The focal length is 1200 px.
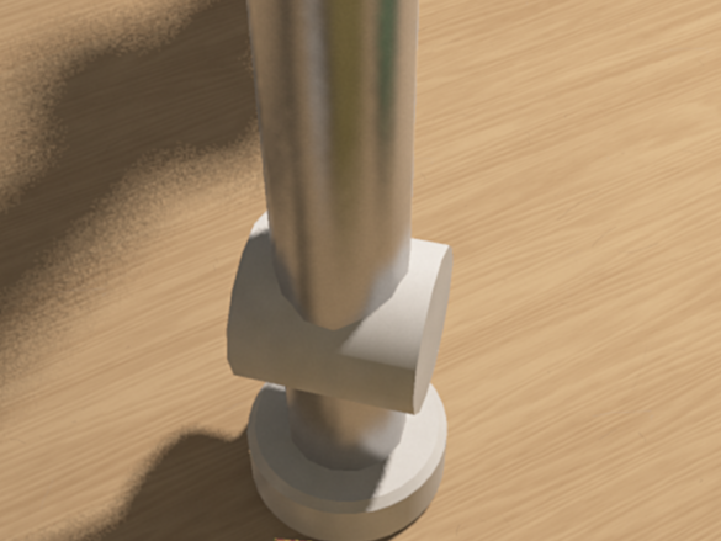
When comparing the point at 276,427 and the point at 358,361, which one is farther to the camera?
the point at 276,427

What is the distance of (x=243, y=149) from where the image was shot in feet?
2.418

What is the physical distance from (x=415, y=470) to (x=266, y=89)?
224mm

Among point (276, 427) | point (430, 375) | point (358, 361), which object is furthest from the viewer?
point (276, 427)

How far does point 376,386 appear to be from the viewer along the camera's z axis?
47.4cm

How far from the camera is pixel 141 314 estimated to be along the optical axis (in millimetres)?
652

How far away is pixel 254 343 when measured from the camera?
0.478m

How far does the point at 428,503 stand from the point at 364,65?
26.4 cm

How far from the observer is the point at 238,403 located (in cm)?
61.4

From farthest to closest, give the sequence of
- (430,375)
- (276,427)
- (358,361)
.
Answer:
(276,427) → (430,375) → (358,361)

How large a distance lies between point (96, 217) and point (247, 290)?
0.255m

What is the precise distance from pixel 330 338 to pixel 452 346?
0.179 metres

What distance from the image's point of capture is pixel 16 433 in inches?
23.74

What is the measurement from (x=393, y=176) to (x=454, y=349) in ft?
0.769

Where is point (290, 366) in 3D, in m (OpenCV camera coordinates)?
(-0.028, 0.039, 0.480)

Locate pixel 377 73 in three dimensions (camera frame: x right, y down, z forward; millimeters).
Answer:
(5, -62, 376)

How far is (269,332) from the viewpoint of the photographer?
474mm

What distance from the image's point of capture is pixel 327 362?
0.474 m

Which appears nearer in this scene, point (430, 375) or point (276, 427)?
point (430, 375)

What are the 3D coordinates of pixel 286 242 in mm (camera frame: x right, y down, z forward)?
(-27, -10, 442)

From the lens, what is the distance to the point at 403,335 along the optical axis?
1.516ft

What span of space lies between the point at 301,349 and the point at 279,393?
10.7cm
